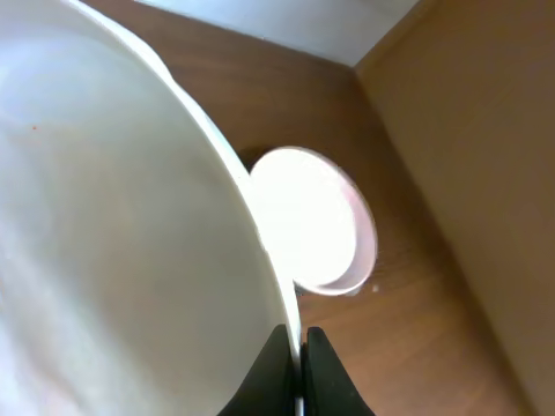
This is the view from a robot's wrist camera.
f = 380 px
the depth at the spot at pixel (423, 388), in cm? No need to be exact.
~43 cm
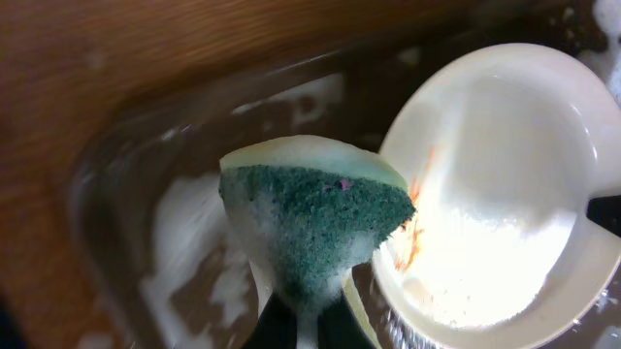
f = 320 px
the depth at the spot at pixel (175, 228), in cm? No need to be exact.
~17 cm
